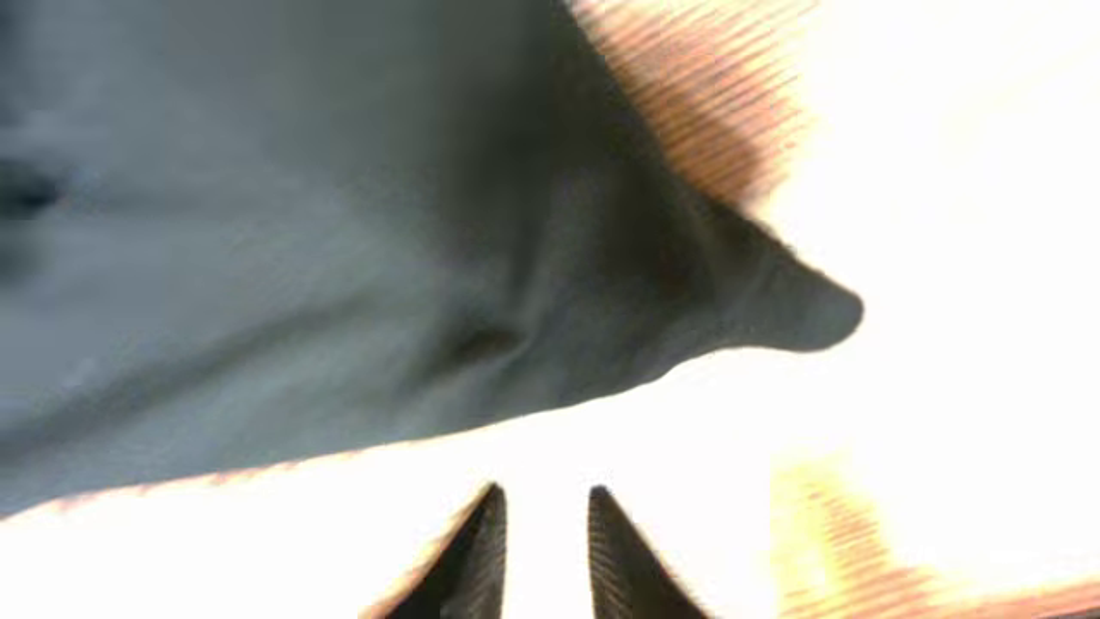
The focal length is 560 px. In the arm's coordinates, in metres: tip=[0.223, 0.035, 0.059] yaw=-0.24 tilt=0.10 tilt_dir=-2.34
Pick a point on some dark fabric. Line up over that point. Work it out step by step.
Dark fabric: at (375, 246)
Where the gripper would land: (557, 315)
Error right in the image ≈ -0.049 m
Error up in the image ≈ 0.019 m
Image right, in the arm's axes = (cos(yaw), sin(yaw)) = (cos(-0.24), sin(-0.24)) = (0.971, -0.238)
Image up, in the arm's axes = (-sin(yaw), cos(yaw)) = (0.238, 0.971)
Move = error right · image right + error up · image up = -0.049 · (0.971, -0.238) + 0.019 · (0.238, 0.971) = (-0.043, 0.030) m
New position = tip + move = (0.223, 0.035) + (-0.043, 0.030) = (0.180, 0.065) m
Length of the move = √((-0.043)² + 0.030²) = 0.052 m
Already lined up (within 0.02 m)? 0.052 ≥ 0.02, so no
